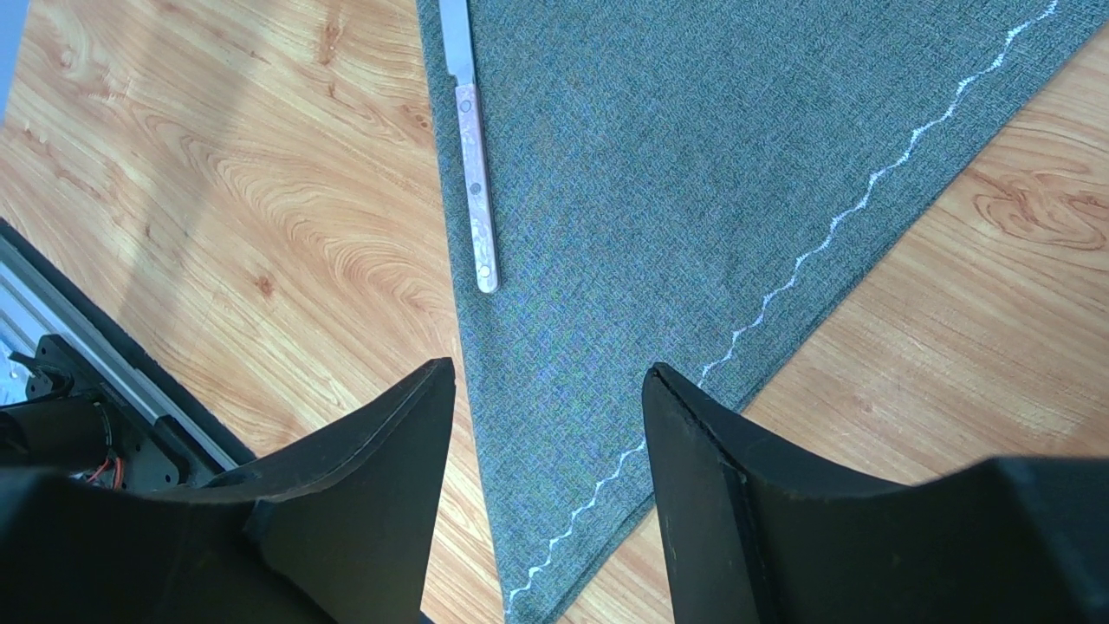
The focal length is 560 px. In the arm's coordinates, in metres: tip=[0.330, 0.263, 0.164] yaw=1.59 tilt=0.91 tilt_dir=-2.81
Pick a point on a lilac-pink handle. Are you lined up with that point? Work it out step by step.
Lilac-pink handle: pixel (468, 89)
Spot straight below the gripper: (654, 335)
Gap right in the picture ≈ -0.101 m
Gap up in the picture ≈ 0.135 m
Picture right, in the arm's axes = (cos(yaw), sin(yaw)) = (cos(1.59), sin(1.59)) = (-0.019, 1.000)
Picture up, in the arm's axes = (-sin(yaw), cos(yaw)) = (-1.000, -0.019)
Move = gap right × picture right + gap up × picture up = -0.101 × (-0.019, 1.000) + 0.135 × (-1.000, -0.019) = (-0.133, -0.104) m
New position = tip + move = (0.330, 0.263) + (-0.133, -0.104) = (0.197, 0.159) m
Length of the move = √((-0.133)² + (-0.104)²) = 0.169 m
Lined up (within 0.02 m)? 0.169 ≥ 0.02, so no
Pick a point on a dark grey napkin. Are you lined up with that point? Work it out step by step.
Dark grey napkin: pixel (729, 137)
Spot straight below the gripper: (654, 335)
Gap right in the picture ≈ 0.037 m
Gap up in the picture ≈ 0.095 m
Picture right, in the arm's axes = (cos(yaw), sin(yaw)) = (cos(1.59), sin(1.59)) = (-0.019, 1.000)
Picture up, in the arm's axes = (-sin(yaw), cos(yaw)) = (-1.000, -0.019)
Move = gap right × picture right + gap up × picture up = 0.037 × (-0.019, 1.000) + 0.095 × (-1.000, -0.019) = (-0.096, 0.035) m
New position = tip + move = (0.330, 0.263) + (-0.096, 0.035) = (0.234, 0.298) m
Length of the move = √((-0.096)² + 0.035²) = 0.102 m
Lined up (within 0.02 m)? 0.102 ≥ 0.02, so no
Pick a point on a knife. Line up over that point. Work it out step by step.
Knife: pixel (483, 256)
Spot straight below the gripper: (654, 335)
Gap right in the picture ≈ -0.095 m
Gap up in the picture ≈ 0.043 m
Picture right, in the arm's axes = (cos(yaw), sin(yaw)) = (cos(1.59), sin(1.59)) = (-0.019, 1.000)
Picture up, in the arm's axes = (-sin(yaw), cos(yaw)) = (-1.000, -0.019)
Move = gap right × picture right + gap up × picture up = -0.095 × (-0.019, 1.000) + 0.043 × (-1.000, -0.019) = (-0.041, -0.096) m
New position = tip + move = (0.330, 0.263) + (-0.041, -0.096) = (0.289, 0.167) m
Length of the move = √((-0.041)² + (-0.096)²) = 0.104 m
Lined up before the move (within 0.02 m)? 0.104 ≥ 0.02, so no
